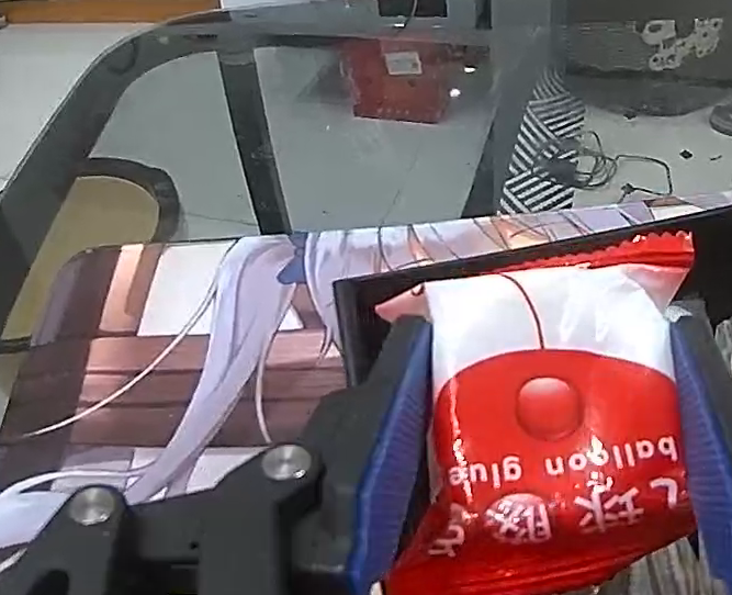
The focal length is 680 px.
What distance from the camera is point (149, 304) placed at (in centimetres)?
27.4

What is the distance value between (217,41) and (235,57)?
3.7 centimetres

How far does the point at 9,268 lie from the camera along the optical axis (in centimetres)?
31.1

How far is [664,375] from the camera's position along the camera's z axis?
10.8 centimetres

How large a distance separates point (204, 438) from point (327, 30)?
1.139ft

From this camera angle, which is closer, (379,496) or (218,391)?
(379,496)

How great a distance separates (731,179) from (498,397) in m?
0.252

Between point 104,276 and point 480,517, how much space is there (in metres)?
0.234

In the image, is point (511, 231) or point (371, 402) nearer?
point (371, 402)

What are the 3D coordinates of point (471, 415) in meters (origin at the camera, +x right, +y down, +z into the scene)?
(0.017, 0.020, 0.110)

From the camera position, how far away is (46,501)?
0.212 meters

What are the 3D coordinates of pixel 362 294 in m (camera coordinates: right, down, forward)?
(-0.001, -0.001, 0.163)

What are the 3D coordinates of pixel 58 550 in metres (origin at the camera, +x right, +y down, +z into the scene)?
(-0.039, 0.032, 0.073)

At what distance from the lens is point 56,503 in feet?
0.695

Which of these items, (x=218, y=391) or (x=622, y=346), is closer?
(x=622, y=346)

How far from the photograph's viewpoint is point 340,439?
0.302 feet

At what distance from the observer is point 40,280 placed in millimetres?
306

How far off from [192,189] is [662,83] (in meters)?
0.286

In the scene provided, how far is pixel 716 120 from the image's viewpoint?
1.085 ft

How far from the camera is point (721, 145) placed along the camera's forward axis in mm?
314

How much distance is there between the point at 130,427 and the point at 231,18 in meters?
0.386

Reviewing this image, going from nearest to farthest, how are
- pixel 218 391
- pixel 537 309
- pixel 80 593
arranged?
pixel 80 593
pixel 537 309
pixel 218 391

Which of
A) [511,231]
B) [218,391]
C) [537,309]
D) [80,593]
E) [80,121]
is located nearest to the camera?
[80,593]
